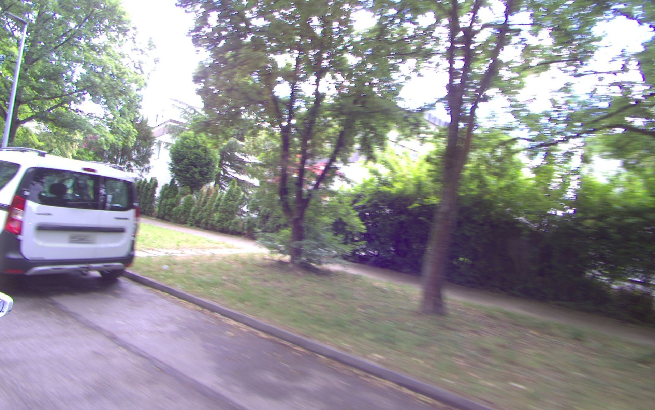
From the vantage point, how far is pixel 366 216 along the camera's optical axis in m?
11.6

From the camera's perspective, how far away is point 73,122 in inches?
550

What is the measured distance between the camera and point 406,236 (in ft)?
35.0

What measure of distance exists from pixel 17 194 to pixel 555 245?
10505 mm

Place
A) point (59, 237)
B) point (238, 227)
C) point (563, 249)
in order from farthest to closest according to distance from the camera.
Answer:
point (238, 227) > point (563, 249) > point (59, 237)

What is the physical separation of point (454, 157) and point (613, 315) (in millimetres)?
6368

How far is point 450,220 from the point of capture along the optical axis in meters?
5.10

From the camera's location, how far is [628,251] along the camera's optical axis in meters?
7.67

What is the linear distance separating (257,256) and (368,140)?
4.27 meters

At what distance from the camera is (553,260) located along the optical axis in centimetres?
913

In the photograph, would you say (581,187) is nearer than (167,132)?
Yes

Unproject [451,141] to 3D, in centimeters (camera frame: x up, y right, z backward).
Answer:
(110, 193, -531)

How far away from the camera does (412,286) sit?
767cm

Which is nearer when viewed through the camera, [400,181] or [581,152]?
[581,152]

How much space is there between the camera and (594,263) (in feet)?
26.8

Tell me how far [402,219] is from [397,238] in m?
0.64

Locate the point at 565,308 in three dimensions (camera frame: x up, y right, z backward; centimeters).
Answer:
(-221, 581, -827)

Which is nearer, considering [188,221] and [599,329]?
[599,329]

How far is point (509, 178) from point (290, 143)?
19.1 ft

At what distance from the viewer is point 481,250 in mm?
9424

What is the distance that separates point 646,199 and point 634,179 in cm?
63

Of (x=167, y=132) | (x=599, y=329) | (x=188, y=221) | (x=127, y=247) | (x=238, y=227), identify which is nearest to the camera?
(x=127, y=247)

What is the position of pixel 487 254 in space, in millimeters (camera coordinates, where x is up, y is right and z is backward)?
(-1279, 5221, -11091)
